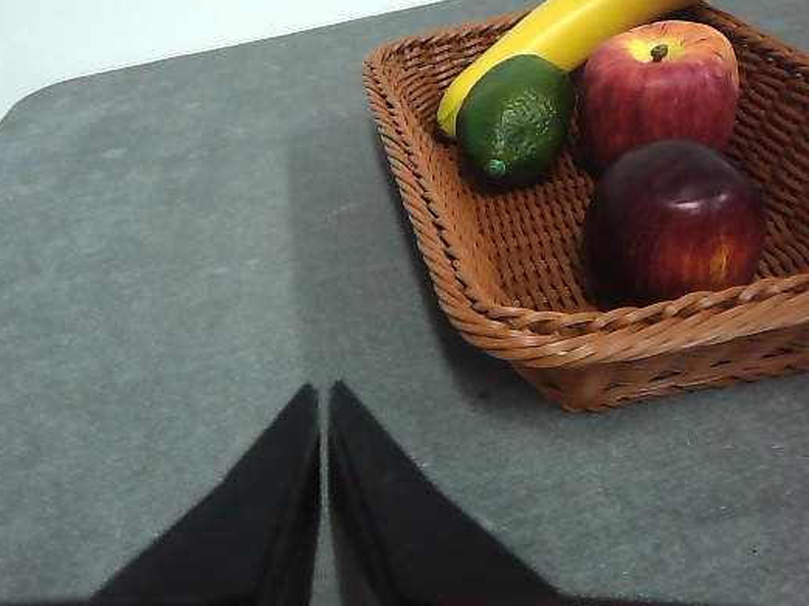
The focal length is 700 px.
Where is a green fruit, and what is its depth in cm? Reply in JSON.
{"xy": [515, 117], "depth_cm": 34.1}
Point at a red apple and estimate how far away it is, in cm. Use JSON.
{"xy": [662, 79], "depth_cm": 30.7}
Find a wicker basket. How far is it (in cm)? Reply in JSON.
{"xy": [501, 250], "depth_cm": 33.0}
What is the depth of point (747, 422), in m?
0.24
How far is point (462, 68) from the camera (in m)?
0.45
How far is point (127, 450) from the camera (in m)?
0.28
